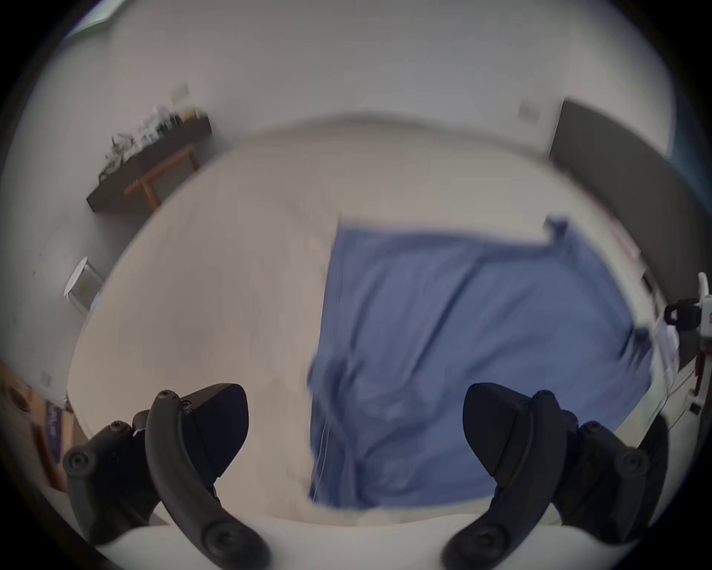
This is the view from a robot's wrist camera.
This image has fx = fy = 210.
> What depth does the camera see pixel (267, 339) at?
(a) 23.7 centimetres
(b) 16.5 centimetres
a
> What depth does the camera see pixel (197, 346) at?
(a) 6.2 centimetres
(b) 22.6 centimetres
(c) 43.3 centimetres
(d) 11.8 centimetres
b
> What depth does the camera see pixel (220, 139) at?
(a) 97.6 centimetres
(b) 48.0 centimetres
a
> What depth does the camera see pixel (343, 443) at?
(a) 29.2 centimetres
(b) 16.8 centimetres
b
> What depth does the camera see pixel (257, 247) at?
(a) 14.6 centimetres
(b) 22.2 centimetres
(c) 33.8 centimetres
c
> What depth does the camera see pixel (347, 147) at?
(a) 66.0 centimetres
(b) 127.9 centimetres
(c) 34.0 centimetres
a
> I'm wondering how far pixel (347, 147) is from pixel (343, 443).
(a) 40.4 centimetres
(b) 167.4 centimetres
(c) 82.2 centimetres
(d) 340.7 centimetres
c
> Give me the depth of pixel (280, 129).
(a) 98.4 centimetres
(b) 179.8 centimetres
a
